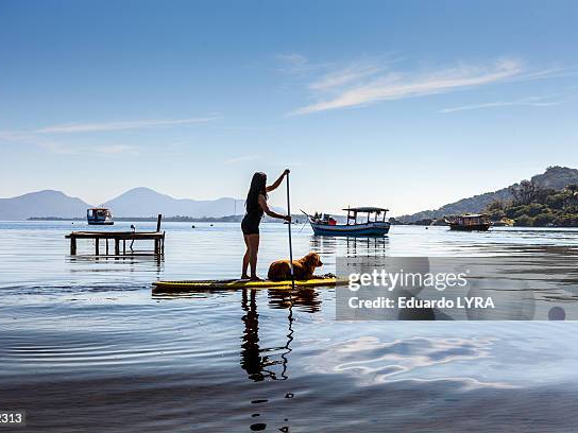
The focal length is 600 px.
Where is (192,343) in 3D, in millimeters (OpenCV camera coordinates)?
(-1394, 1841, 8599)

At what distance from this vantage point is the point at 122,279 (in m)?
20.0

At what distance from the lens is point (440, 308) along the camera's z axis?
43.3 feet

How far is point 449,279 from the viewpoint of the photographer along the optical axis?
22294 millimetres

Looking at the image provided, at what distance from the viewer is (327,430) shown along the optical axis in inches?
192

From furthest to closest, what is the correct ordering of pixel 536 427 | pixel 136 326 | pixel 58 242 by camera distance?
pixel 58 242 > pixel 136 326 > pixel 536 427

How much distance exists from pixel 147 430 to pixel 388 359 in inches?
151

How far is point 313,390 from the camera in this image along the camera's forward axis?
613 cm

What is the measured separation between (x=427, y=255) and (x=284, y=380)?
34595 mm

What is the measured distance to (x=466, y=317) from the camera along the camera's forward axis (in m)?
11.8

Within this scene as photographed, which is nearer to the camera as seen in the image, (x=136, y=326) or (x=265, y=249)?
(x=136, y=326)

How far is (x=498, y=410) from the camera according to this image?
559 cm

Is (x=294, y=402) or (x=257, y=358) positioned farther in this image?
(x=257, y=358)

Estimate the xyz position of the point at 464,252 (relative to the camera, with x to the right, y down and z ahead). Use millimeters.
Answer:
(12668, 2570, 43165)

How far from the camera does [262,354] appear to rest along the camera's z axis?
25.8ft

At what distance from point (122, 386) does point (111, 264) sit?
23.5 metres

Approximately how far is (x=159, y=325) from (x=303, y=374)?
4.15 metres

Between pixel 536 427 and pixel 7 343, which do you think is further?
pixel 7 343

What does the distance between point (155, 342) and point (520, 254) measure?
36008mm

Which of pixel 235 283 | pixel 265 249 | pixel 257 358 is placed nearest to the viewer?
pixel 257 358

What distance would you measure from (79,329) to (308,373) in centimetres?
462

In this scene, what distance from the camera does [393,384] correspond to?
6.43m

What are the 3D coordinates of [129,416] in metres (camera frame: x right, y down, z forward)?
(-1.39, 1.74, 5.15)
